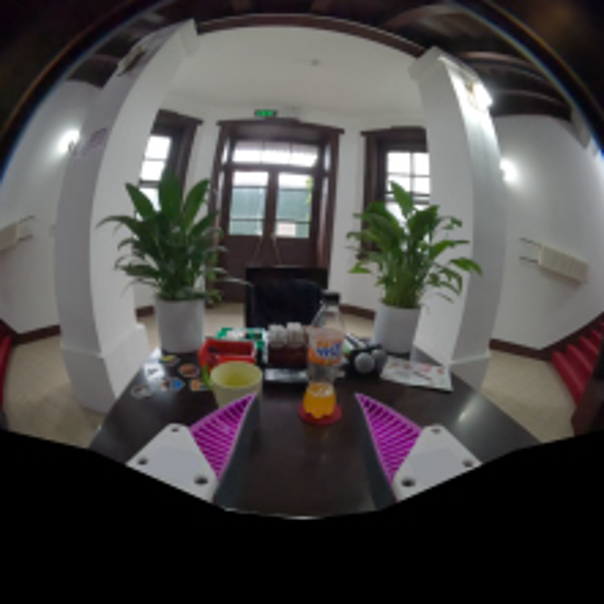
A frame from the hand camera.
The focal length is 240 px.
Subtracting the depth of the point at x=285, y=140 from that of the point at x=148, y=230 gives -2.9 m.
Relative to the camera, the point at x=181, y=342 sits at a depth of 0.6 m.
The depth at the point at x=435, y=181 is 1.3 m.
